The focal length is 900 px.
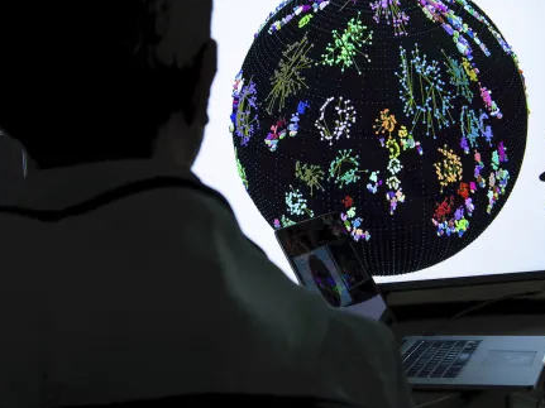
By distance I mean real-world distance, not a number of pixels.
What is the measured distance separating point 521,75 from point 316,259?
56 cm

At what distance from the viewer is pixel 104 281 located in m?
0.52

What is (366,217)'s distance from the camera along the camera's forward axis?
1596mm

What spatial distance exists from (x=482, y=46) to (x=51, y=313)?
128 centimetres

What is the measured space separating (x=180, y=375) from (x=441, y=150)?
3.83 ft

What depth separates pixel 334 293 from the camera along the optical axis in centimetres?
141

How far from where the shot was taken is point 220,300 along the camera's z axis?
53cm

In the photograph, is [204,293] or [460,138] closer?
[204,293]

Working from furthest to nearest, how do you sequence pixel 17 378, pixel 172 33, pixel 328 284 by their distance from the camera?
pixel 328 284 > pixel 172 33 > pixel 17 378

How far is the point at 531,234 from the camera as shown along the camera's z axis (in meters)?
1.65

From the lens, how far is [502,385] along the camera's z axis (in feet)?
3.94

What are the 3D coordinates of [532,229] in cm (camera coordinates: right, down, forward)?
(48, 5, 165)

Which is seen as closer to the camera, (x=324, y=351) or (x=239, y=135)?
(x=324, y=351)

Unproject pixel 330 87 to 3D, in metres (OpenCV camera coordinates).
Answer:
(0.10, -0.21, 1.60)

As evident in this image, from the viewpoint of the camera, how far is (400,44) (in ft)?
5.28

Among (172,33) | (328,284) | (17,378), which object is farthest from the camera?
(328,284)

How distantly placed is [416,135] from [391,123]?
5cm

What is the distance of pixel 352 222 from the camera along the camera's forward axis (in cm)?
159

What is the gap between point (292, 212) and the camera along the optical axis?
1587 millimetres

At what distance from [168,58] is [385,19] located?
104 cm

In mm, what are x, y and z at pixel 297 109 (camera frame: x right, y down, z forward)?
(45, -168, 1589)

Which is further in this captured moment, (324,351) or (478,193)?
(478,193)

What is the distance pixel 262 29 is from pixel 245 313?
1116 mm
